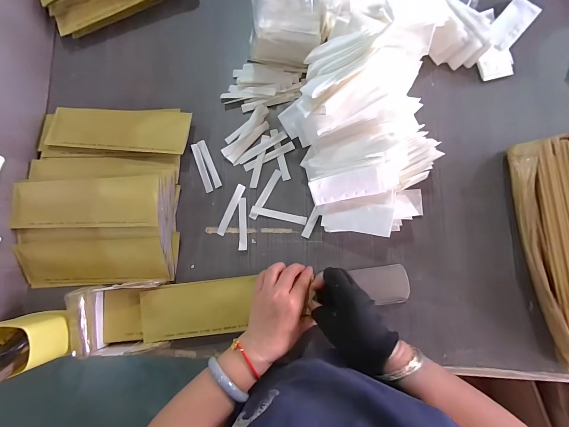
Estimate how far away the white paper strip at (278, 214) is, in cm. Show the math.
Edges: (251, 209), (306, 221)
Actual size ~ 9.4 cm
Apparent size = sqrt((306 - 251)**2 + (221 - 209)**2) = 56 px
Focal length ~ 270 px
Distance = focal length * actual size / apparent size = 270 * 9.4 / 56 = 45.3 cm
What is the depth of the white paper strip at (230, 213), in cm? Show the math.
Edges: (242, 184), (219, 235)
Actual size ~ 9.4 cm
Apparent size = sqrt((242 - 219)**2 + (235 - 184)**2) = 56 px
Distance = focal length * actual size / apparent size = 270 * 9.4 / 56 = 45.3 cm
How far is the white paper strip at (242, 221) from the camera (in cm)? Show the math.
Edges: (243, 197), (242, 251)
Actual size ~ 9.0 cm
Apparent size = sqrt((243 - 242)**2 + (251 - 197)**2) = 54 px
Distance = focal length * actual size / apparent size = 270 * 9.0 / 54 = 45.0 cm
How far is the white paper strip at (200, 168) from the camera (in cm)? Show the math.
Edges: (193, 143), (210, 192)
Actual size ~ 9.0 cm
Apparent size = sqrt((210 - 193)**2 + (192 - 143)**2) = 52 px
Distance = focal length * actual size / apparent size = 270 * 9.0 / 52 = 46.7 cm
